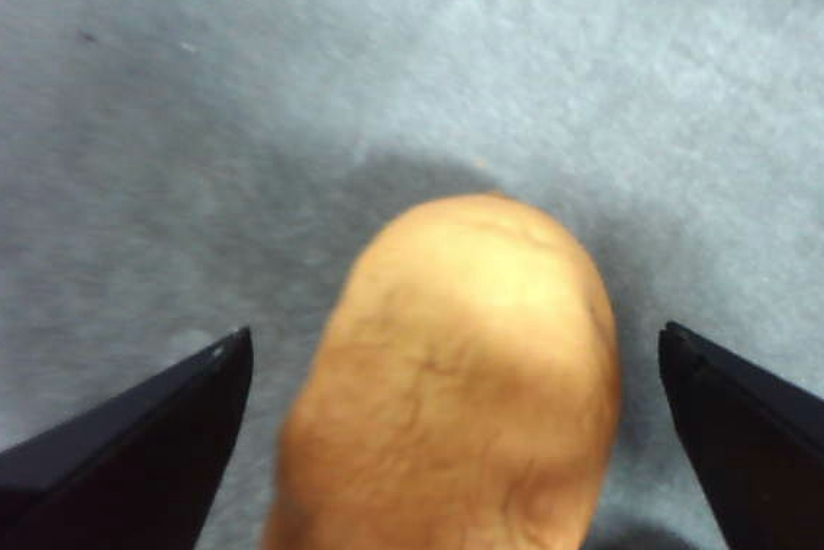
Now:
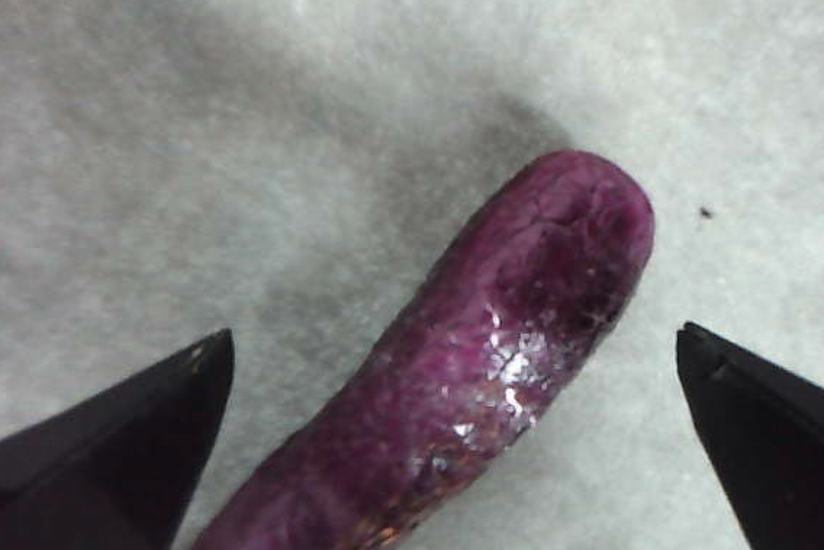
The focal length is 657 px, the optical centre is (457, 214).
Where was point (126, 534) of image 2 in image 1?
on the gripper
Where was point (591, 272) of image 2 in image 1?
moved
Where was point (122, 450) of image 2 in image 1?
on the gripper
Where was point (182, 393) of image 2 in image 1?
on the gripper
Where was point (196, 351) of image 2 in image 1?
on the gripper
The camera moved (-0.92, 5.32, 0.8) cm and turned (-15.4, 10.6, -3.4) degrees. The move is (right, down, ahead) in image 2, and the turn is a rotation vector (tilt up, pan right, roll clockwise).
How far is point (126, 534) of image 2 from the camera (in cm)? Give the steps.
Match in image 1: it moves with the camera, so can't triangulate
Depth by eye ≈ 9.6 cm
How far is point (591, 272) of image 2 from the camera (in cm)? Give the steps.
Match in image 1: it moved, so can't triangulate
Depth by eye ≈ 13.9 cm
